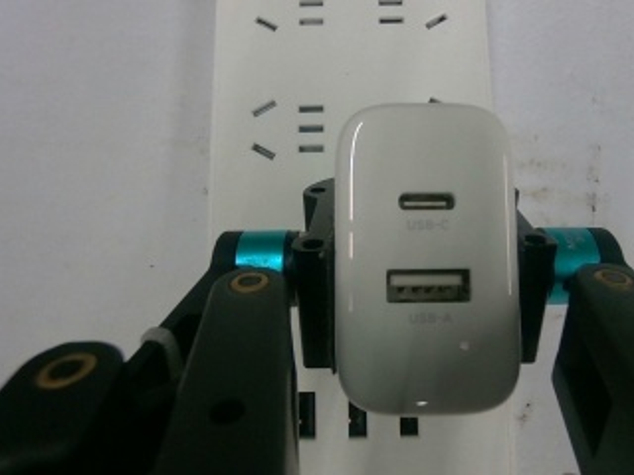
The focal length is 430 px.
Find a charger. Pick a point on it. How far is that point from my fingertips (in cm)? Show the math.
Where the fingertips would meet: pixel (406, 261), depth ≈ 11.2 cm
Charger: pixel (428, 258), depth ≈ 8.1 cm
Ahead = object depth − fingertip depth = 8.1 − 11.2 = -3.1 cm
Right of the fingertips ≈ 0.2 cm
Down from the fingertips ≈ -0.2 cm
Total distance = √(ahead² + right² + down²) = √((-3.1)² + 0.2² + (-0.2)²) = 3.1 cm
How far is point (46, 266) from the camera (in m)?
0.152
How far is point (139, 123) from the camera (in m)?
0.160
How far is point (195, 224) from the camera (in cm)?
15.5
